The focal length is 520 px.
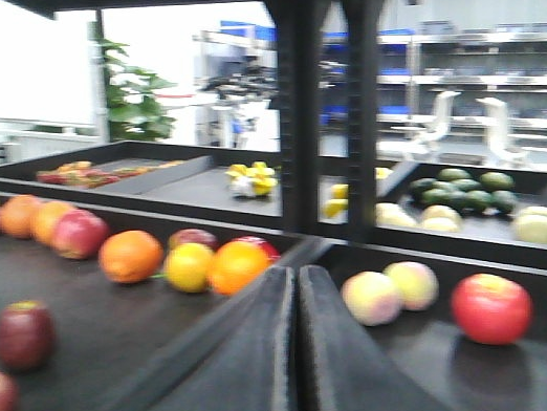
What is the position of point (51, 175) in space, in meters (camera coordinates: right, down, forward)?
(-0.701, -0.097, 1.683)

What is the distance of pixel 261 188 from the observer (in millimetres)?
1488

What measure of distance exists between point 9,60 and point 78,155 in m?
0.61

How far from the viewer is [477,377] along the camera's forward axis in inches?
25.25

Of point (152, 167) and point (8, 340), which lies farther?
point (152, 167)

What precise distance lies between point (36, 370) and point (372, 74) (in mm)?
656

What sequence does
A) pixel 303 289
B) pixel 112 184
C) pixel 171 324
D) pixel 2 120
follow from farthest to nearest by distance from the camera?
pixel 2 120 > pixel 112 184 > pixel 171 324 > pixel 303 289

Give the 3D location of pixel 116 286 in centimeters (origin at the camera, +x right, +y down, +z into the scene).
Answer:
(-26.9, 13.9, 91.8)

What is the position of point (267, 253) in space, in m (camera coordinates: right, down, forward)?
(-0.011, 0.084, 0.915)

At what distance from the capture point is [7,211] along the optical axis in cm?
114.8

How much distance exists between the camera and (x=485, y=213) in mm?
1304

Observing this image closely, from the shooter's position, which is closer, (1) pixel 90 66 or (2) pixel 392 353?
(2) pixel 392 353

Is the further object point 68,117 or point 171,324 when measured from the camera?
point 68,117

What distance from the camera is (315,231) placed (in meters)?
1.01

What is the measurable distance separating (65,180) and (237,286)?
104.3cm

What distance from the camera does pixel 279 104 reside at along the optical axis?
0.92 metres

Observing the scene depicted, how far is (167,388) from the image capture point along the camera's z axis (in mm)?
524

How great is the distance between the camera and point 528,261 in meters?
0.87

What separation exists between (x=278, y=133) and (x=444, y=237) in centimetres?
35.4

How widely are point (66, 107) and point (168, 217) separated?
4.074 ft

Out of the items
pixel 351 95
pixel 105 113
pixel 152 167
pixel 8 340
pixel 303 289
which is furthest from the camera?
pixel 105 113

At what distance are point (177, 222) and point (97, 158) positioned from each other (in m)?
1.04

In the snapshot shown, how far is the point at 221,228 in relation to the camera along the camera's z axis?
3.356 ft
